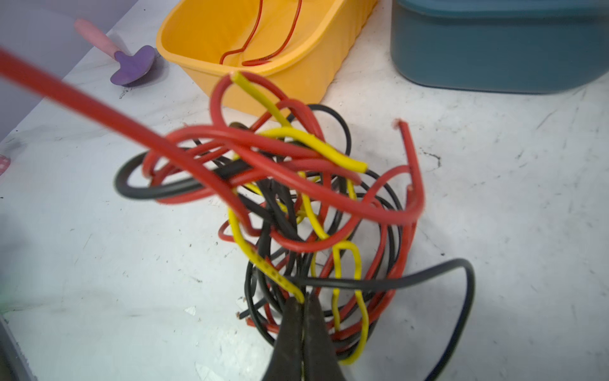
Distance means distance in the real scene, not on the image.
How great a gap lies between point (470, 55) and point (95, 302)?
0.327 meters

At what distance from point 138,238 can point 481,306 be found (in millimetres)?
254

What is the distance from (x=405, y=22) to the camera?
0.143m

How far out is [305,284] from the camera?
3.46 inches

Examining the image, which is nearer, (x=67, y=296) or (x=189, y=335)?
(x=189, y=335)

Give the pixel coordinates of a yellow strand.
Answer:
(265,264)

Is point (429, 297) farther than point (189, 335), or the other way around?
point (189, 335)

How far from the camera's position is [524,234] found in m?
0.125

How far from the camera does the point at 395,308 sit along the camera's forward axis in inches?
4.95

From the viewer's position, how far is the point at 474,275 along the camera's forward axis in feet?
0.403

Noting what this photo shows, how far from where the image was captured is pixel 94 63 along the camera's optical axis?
34.9 centimetres

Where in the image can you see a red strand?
(98, 109)

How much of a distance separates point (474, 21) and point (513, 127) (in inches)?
3.06

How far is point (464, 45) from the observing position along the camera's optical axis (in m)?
0.134

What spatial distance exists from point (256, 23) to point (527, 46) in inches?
9.70

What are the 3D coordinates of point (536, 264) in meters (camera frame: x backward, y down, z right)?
(-0.119, 0.042, 0.131)

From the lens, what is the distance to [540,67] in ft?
0.434

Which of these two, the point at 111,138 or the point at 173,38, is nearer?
the point at 173,38

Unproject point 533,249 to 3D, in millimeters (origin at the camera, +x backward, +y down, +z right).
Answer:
(-122, 35, 132)
